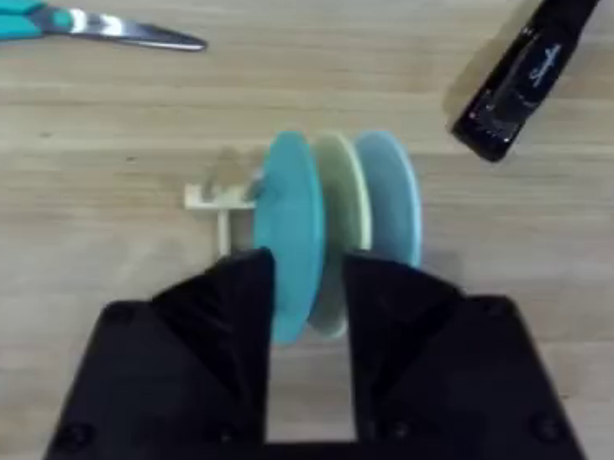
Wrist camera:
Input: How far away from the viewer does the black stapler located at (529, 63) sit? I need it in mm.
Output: 377 millimetres
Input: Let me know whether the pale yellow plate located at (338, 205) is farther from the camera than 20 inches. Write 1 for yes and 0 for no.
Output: 0
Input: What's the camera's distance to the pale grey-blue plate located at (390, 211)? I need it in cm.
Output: 30.1 centimetres
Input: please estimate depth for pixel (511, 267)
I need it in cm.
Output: 41.4 centimetres
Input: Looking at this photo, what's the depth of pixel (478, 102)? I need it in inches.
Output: 16.5 inches
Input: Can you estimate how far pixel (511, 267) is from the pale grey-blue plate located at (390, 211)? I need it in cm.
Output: 15.4 centimetres
